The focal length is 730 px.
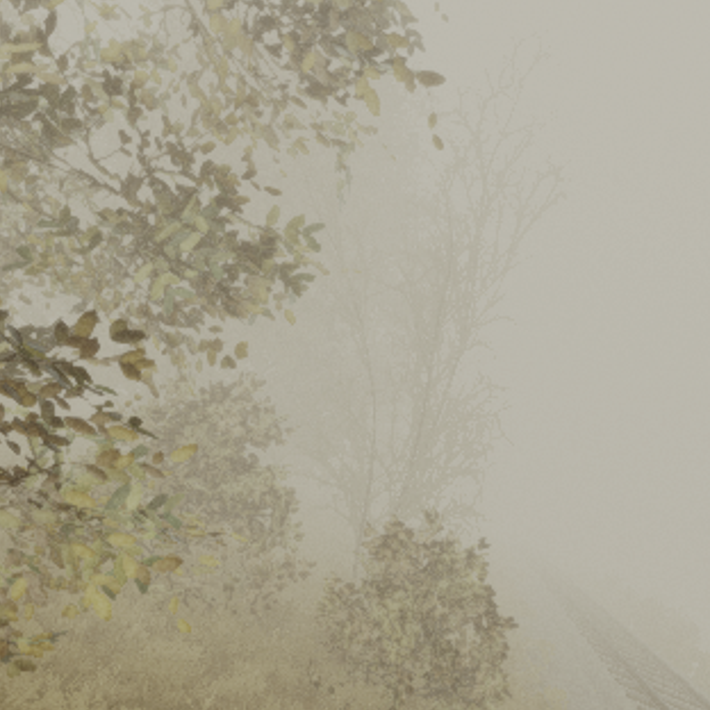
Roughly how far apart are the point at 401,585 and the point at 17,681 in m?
4.32

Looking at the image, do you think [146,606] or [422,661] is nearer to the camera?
[422,661]

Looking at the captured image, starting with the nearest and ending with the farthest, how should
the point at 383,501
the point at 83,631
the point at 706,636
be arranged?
the point at 83,631 < the point at 383,501 < the point at 706,636

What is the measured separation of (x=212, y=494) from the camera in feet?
32.1

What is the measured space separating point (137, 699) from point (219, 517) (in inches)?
176

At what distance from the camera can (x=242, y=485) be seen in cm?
972

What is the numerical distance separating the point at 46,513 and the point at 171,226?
2.18 m

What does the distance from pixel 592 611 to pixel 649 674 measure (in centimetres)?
998

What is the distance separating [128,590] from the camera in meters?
9.46

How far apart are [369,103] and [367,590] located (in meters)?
5.37

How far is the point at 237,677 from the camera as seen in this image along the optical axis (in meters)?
7.28

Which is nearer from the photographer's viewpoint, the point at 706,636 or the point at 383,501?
the point at 383,501

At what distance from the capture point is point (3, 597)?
3.67m

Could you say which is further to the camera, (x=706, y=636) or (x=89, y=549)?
(x=706, y=636)

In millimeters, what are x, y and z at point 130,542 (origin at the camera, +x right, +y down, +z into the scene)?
(-1133, 1000, 3882)

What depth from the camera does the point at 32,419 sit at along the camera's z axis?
391 cm

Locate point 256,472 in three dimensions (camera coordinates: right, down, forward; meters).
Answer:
(-1.27, 1.64, 9.98)

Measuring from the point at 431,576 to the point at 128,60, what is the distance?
19.8ft

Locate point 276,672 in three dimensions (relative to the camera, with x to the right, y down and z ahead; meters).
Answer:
(-0.82, 3.36, 7.42)

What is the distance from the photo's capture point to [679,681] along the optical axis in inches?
579

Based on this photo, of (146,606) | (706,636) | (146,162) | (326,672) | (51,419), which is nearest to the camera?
(51,419)

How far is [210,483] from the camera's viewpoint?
33.1ft

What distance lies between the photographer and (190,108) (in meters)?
22.3
